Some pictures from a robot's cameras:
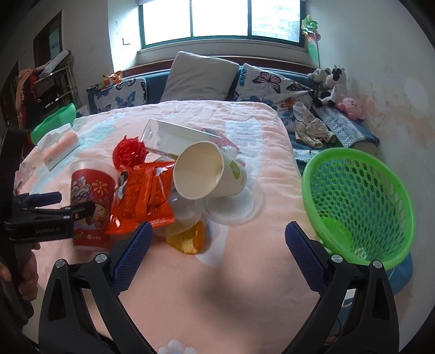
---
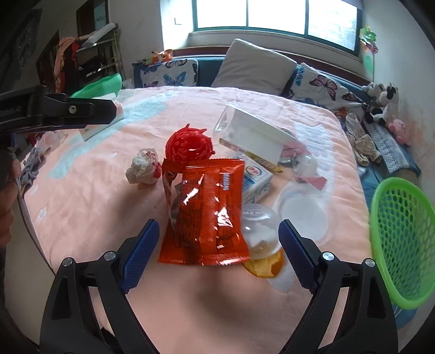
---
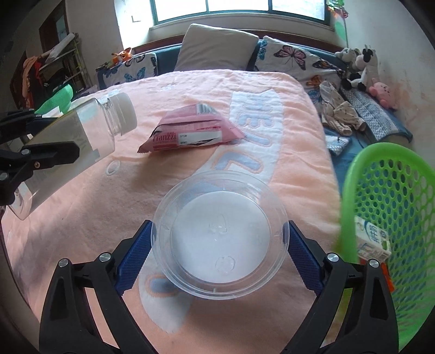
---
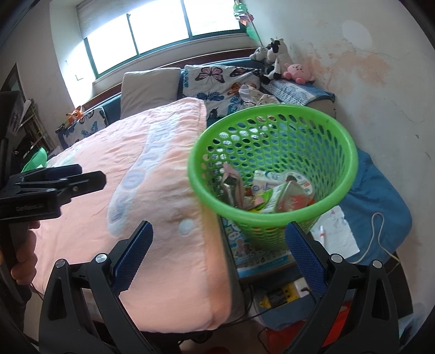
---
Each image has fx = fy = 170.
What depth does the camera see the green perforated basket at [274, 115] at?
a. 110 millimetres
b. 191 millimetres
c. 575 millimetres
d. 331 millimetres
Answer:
d
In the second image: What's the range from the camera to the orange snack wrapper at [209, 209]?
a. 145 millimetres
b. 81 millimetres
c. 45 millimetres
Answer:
a
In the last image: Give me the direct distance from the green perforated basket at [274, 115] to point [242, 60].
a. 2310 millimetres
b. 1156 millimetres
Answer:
b
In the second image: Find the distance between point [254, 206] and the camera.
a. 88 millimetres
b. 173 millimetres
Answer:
b
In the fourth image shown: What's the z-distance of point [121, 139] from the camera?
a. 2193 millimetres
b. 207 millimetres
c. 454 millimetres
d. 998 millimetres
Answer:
c
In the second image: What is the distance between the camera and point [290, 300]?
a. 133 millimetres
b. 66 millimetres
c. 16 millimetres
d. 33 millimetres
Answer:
a
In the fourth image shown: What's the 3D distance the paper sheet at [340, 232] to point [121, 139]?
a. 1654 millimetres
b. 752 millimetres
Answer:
b
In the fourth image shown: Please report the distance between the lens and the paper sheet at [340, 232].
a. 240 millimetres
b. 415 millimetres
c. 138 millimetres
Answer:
b
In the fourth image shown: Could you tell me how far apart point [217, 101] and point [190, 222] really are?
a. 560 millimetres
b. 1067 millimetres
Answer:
b
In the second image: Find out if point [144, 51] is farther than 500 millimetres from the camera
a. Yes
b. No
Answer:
a
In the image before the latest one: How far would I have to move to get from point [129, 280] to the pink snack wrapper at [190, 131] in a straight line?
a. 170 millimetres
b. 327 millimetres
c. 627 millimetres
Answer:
a
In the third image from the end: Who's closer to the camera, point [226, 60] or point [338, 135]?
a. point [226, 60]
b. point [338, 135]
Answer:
b
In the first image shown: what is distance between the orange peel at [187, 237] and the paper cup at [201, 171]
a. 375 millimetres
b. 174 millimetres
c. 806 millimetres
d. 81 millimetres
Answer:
d
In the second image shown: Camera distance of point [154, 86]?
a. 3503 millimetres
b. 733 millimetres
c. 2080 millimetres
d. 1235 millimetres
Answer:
d
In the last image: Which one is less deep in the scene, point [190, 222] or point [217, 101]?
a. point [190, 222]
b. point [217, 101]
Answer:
a
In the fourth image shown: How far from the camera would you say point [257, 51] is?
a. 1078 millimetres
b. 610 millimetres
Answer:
a
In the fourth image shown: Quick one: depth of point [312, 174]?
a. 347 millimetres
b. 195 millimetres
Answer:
a
